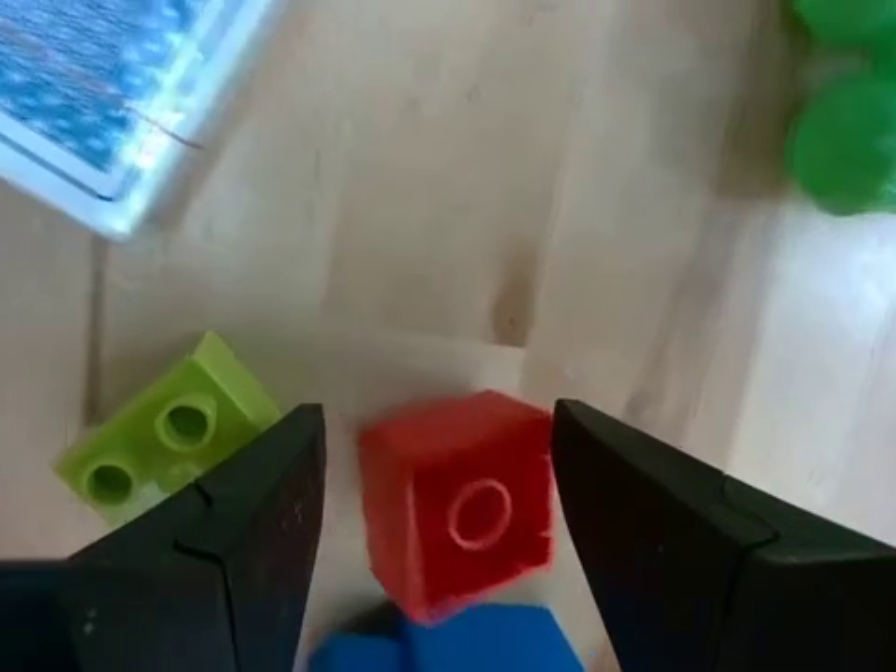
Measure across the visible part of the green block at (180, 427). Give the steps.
Actual size ≈ 3.4 cm
Opposite edges: (91, 504), (247, 371)
Apparent size = √((247 − 91)² + (504 − 371)²) = 205 px
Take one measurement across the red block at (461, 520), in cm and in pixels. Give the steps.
Actual size ≈ 3.8 cm
Opposite edges: (451, 401), (468, 602)
Apparent size = √((468 − 451)² + (602 − 401)²) = 202 px
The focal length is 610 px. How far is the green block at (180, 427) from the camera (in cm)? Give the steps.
Distance = focal length × actual size / apparent size = 610 × 3.4 / 205 = 10.1 cm
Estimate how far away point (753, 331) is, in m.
0.139
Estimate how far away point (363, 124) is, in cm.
11.6
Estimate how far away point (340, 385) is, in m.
0.127
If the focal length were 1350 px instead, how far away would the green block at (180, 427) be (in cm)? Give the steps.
Distance = focal length × actual size / apparent size = 1350 × 3.4 / 205 = 22.4 cm
